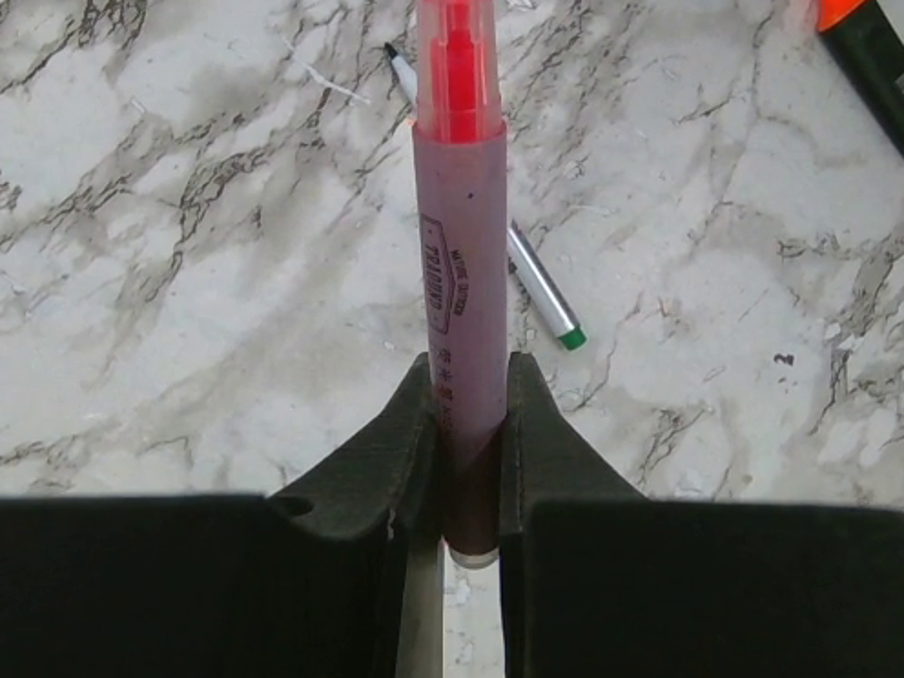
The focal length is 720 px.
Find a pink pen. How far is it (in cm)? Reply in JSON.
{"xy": [458, 236], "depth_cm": 8.7}
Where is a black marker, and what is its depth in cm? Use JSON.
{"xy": [883, 62], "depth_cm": 29.7}
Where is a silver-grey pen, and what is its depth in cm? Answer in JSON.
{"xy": [542, 299], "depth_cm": 27.6}
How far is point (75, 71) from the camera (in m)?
0.247
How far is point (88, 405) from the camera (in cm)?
24.9
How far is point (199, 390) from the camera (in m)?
0.256
